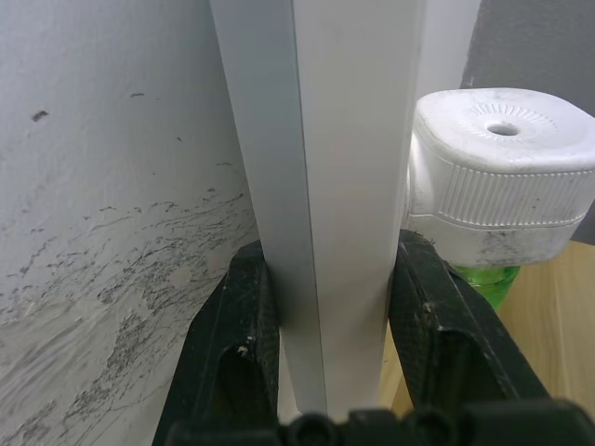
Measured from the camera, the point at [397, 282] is 0.077m away.
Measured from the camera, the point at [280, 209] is 0.069m away.
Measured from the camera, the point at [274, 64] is 0.056m away.
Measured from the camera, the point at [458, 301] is 0.064m away.
